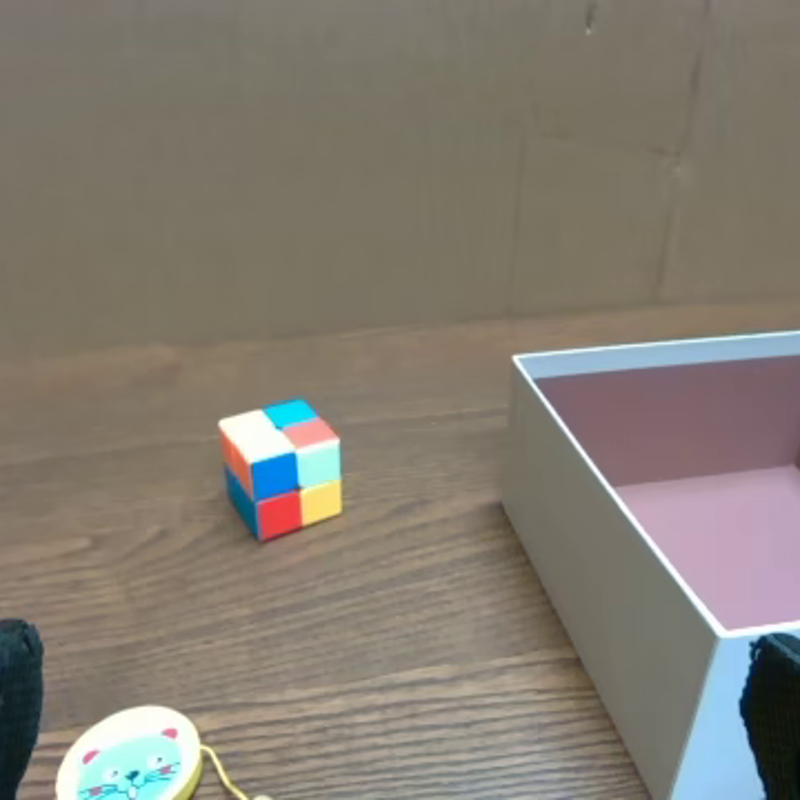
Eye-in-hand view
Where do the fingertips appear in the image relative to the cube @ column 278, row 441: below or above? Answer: Below.
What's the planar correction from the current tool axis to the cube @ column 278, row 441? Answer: Left: 6.0 centimetres, then down: 10.9 centimetres.
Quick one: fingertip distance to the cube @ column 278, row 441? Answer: ~28.2 centimetres.
